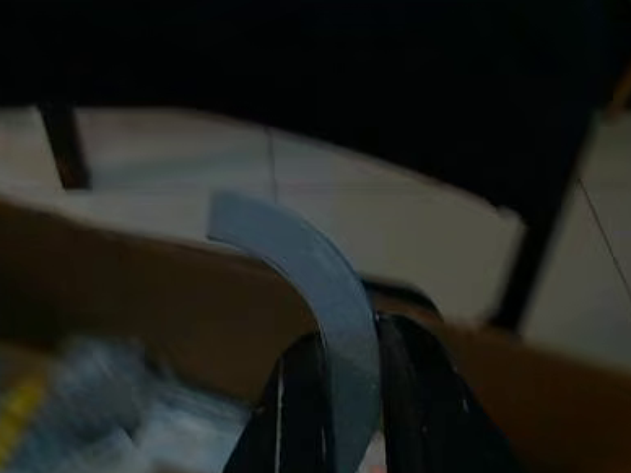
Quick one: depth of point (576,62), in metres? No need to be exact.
0.36 metres

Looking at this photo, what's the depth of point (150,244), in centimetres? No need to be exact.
35 centimetres

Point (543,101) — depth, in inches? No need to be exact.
14 inches

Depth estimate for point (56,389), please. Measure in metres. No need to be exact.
0.38 metres

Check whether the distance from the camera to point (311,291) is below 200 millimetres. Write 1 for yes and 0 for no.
1

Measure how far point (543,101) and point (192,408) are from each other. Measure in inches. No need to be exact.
11 inches

